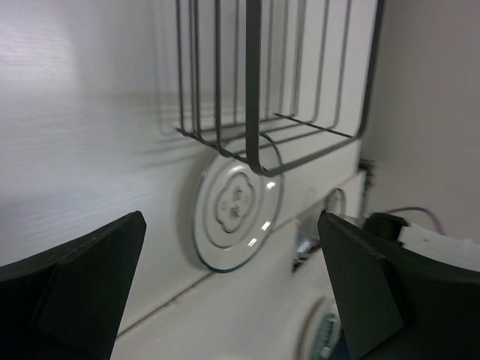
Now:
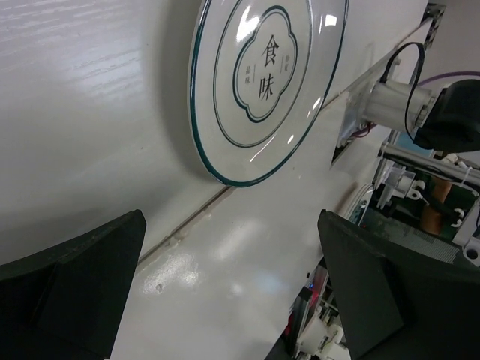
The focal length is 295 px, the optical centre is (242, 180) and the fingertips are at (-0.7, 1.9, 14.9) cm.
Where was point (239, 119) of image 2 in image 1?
[218, 230]
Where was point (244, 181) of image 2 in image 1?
[222, 269]
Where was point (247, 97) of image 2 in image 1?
[222, 218]
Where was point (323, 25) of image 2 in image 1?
[269, 180]
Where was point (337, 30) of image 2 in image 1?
[279, 182]
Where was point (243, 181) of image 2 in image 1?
[221, 269]
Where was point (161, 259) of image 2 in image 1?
[162, 316]
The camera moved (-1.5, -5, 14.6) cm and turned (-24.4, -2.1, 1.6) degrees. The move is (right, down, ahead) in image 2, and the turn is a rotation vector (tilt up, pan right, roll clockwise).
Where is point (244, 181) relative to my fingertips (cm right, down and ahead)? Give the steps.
In image 1: (222, 269)
Lens distortion: small
With the camera's turn undone = (222, 269) rotated by (24.4, 2.1, -1.6) degrees = (234, 141)
Shift in y = 141 - 181 = -40 px
Pixels from centre = 141 - 180 = -39 px
Depth = (focal length × move down - pixels from centre × move ahead) / shift = (295 × (-5) - (-39) × 14.6) / (-40) = (-1475 - (-569.4)) / (-40) = -905.6 / (-40) = 22.6 cm
Right of the camera = (x - centre x) × depth / focal length = (244 - 242) × 22.6 / 295 = 0.2 cm
Down from the camera = (y - centre y) × depth / focal length = (181 - 180) × 22.6 / 295 = 0.1 cm
From the fingertips = (right, down, depth) - fingertips = (0.2, 0.1, 22.6) - (-0.7, 1.9, 14.9) = (0.9, -1.8, 7.7) cm
Between the fingers? no
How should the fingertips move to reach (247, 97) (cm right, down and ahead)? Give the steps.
In image 1: (222, 218)
Lens distortion: small
With the camera's turn undone = (222, 218) rotated by (24.4, 2.1, -1.6) degrees = (232, 90)
Shift in x = 232 - 247 = -15 px
Pixels from centre = 232 - 242 = -10 px
Depth = (focal length × move right - pixels from centre × move ahead) / shift = (295 × (-1.5) - (-10) × 14.6) / (-15) = (-442.5 - (-146)) / (-15) = -296.5 / (-15) = 19.8 cm
Right of the camera = (x - centre x) × depth / focal length = (247 - 242) × 19.8 / 295 = 0.3 cm
Down from the camera = (y - centre y) × depth / focal length = (97 - 180) × 19.8 / 295 = -5.6 cm
From the fingertips = (right, down, depth) - fingertips = (0.3, -5.6, 19.8) - (-0.7, 1.9, 14.9) = (1.0, -7.5, 4.9) cm
Between the fingers? no
